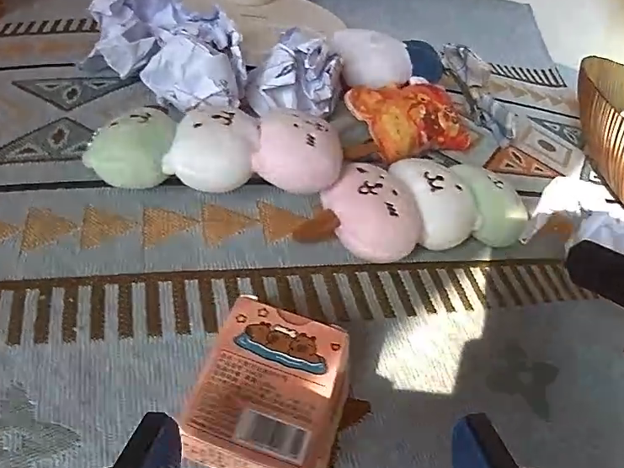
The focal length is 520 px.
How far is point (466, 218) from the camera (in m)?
0.23
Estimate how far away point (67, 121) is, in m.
0.25
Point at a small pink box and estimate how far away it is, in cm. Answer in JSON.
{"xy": [267, 408], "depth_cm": 14.8}
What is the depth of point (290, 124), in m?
0.21
